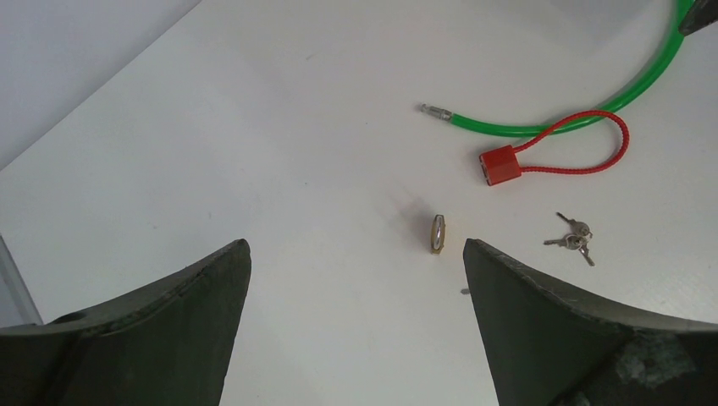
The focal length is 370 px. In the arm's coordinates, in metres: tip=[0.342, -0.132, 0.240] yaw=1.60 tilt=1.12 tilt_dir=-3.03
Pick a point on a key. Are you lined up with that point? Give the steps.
Key: pixel (579, 227)
Spot straight below the gripper: (401, 272)
Gap right in the image ≈ 0.172 m
Gap up in the image ≈ 0.038 m
Image right, in the arm's axes = (cos(yaw), sin(yaw)) = (cos(1.60), sin(1.60)) = (-0.029, 1.000)
Image up, in the arm's axes = (-sin(yaw), cos(yaw)) = (-1.000, -0.029)
Move = gap right · image right + gap up · image up = 0.172 · (-0.029, 1.000) + 0.038 · (-1.000, -0.029) = (-0.043, 0.171) m
Goal = tip + move = (0.342, -0.132) + (-0.043, 0.171) = (0.299, 0.039) m
Distance to move = √((-0.043)² + 0.171²) = 0.176 m
Lined up (within 0.02 m)? 0.176 ≥ 0.02, so no
